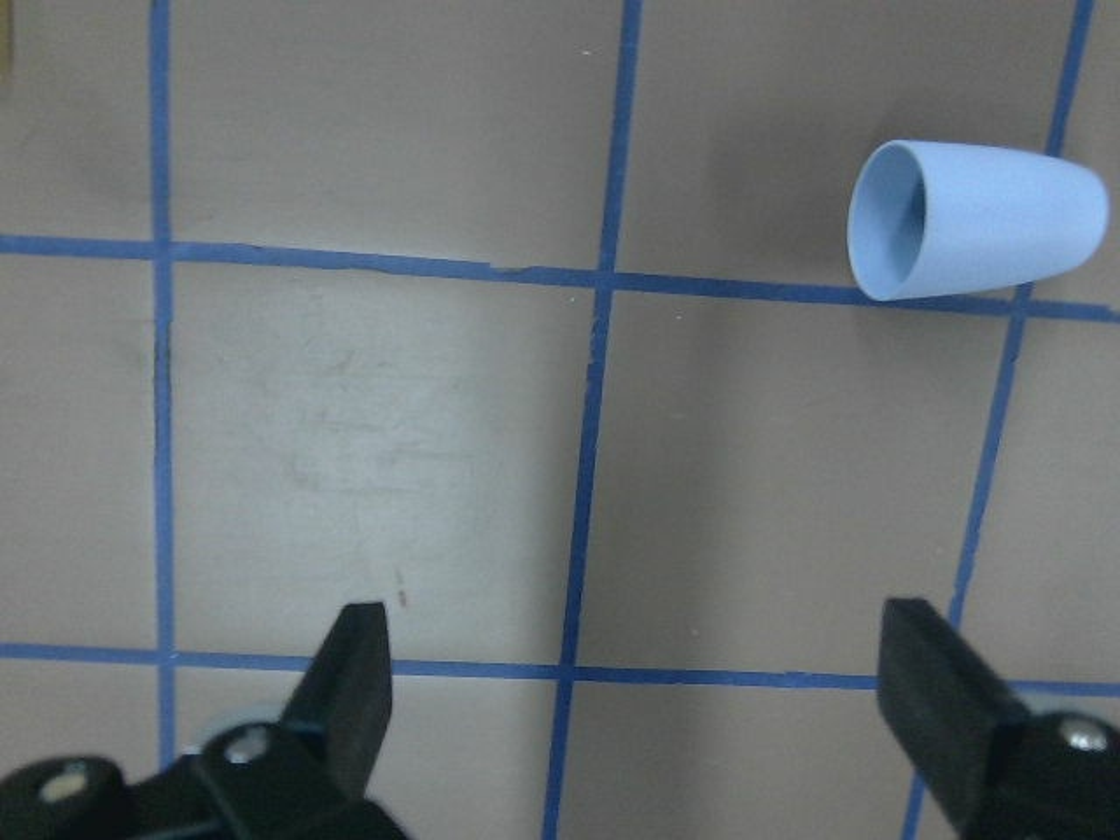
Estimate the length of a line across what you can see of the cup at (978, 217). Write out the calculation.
Real size ≈ 7.2 cm
Edges: (978, 146), (978, 291)
Size in the image = 291 - 146 = 145 px
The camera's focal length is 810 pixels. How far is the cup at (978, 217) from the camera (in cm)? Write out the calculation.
Distance = focal length * real size / size in the image = 810 * 7.2 / 145 = 40.2 cm
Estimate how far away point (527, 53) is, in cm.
41.8
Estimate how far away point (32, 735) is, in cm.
44.2
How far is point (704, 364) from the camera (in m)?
0.462
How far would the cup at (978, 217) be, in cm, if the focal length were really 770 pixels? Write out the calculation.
Distance = focal length * real size / size in the image = 770 * 7.2 / 145 = 38.2 cm
